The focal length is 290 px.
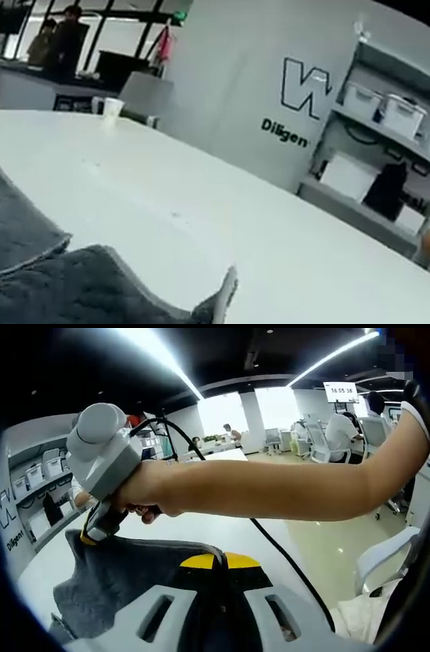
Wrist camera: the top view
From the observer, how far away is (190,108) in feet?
9.319

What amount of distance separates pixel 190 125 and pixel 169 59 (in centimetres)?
74.8

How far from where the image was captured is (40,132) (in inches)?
24.40

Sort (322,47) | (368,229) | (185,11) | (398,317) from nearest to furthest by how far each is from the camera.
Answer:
1. (398,317)
2. (368,229)
3. (322,47)
4. (185,11)

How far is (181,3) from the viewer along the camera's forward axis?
3.603 metres

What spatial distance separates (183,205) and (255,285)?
0.216 m

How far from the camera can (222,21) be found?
2681mm

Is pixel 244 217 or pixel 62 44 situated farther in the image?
pixel 62 44

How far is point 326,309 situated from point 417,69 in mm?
2065

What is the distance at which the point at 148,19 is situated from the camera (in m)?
3.821

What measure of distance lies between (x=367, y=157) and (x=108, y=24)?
4.176 meters

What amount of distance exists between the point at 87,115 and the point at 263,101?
1975 mm

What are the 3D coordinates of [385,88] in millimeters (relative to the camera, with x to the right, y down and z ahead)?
(1484, -715, 2192)

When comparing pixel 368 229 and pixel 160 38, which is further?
pixel 160 38

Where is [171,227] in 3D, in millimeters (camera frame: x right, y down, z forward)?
(-61, 92, 402)

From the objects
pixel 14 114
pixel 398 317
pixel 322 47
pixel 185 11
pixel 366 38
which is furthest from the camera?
pixel 185 11

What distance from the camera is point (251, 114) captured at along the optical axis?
9.068 ft

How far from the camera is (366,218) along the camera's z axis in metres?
2.148

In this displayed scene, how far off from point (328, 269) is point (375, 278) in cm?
15.7

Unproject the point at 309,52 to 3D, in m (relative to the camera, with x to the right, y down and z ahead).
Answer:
(0.893, -1.069, 2.530)

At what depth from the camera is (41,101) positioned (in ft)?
7.175

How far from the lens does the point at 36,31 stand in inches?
189.82
